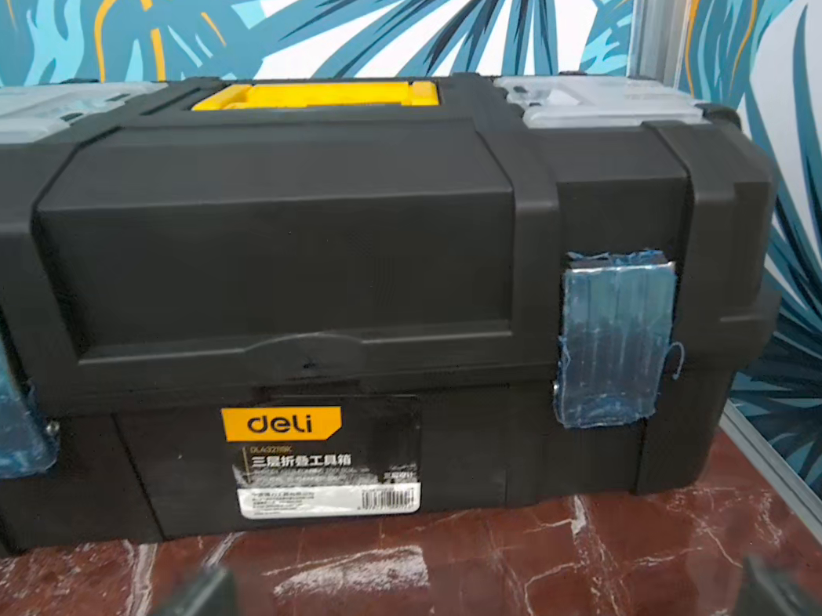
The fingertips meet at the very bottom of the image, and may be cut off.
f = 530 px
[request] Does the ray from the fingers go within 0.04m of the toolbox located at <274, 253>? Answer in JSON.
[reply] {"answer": false}
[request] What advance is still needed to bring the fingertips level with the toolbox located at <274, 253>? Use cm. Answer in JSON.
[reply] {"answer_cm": 12.1}
